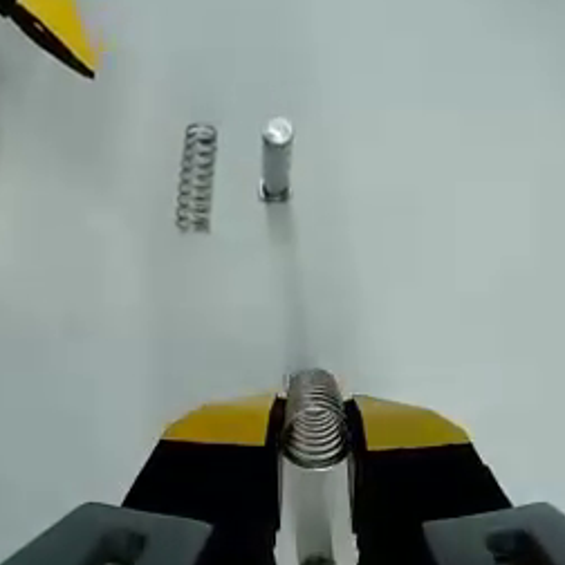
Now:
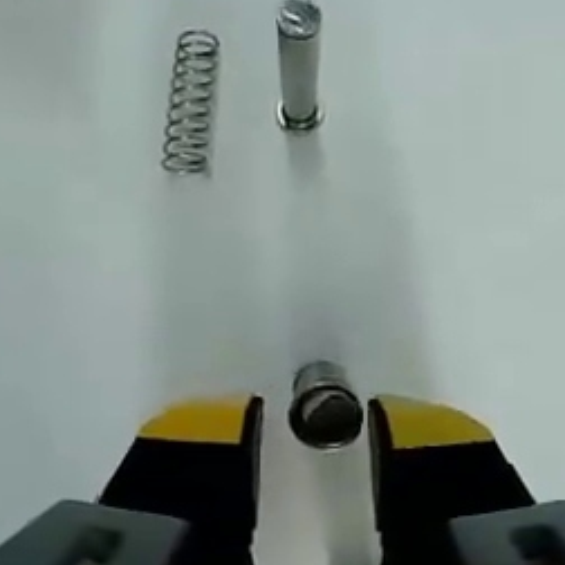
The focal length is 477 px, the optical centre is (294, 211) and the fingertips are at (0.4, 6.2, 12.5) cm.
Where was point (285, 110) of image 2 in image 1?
[265, 187]
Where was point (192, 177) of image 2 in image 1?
[197, 233]
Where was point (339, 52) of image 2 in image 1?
[316, 132]
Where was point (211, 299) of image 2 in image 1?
[210, 324]
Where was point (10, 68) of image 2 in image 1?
[48, 136]
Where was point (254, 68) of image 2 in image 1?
[244, 154]
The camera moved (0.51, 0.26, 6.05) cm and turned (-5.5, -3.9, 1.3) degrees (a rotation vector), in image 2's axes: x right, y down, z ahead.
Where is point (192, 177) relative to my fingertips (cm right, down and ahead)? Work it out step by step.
Same point in image 1: (197, 233)
Lens distortion: small
With the camera's turn undone = (197, 233) rotated by (5.5, 3.9, -1.3) degrees = (230, 189)
Shift in x = 230 - 192 = 38 px
Pixels from centre = 230 - 294 = -64 px
Depth = (focal length * move right - pixels from centre * move ahead) / shift = (477 * 0.51 - (-64) * 6.05) / 38 = (243.27 - (-387.2)) / 38 = 630.47 / 38 = 16.6 cm
Right of the camera = (x - centre x) * depth / focal length = (192 - 294) * 16.6 / 477 = -3.5 cm
Down from the camera = (y - centre y) * depth / focal length = (177 - 211) * 16.6 / 477 = -1.2 cm
From the fingertips = (right, down, depth) - fingertips = (-3.5, -1.2, 16.6) - (0.4, 6.2, 12.5) = (-3.9, -7.4, 4.1) cm
Between the fingers? no
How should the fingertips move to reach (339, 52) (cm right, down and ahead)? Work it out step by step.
Same point in image 1: (316, 132)
Lens distortion: too large to triangulate
Estimated depth: about 18.2 cm
Right of the camera: about 1.8 cm
Down from the camera: about -6.3 cm
From the fingertips = (right, down, depth) - fingertips = (1.8, -6.3, 18.2) - (0.4, 6.2, 12.5) = (1.4, -12.5, 5.7) cm
Between the fingers? no
